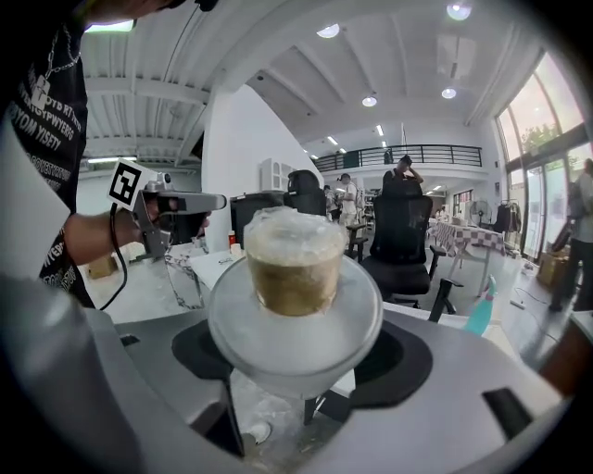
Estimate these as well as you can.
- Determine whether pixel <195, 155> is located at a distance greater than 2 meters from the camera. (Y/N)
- Y
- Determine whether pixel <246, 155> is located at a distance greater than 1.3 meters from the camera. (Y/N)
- Y
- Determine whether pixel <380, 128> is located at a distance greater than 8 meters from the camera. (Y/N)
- N
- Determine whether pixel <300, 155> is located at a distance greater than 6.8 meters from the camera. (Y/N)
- N
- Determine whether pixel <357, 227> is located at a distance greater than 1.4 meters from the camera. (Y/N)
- N
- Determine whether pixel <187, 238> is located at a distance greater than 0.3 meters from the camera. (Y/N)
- N
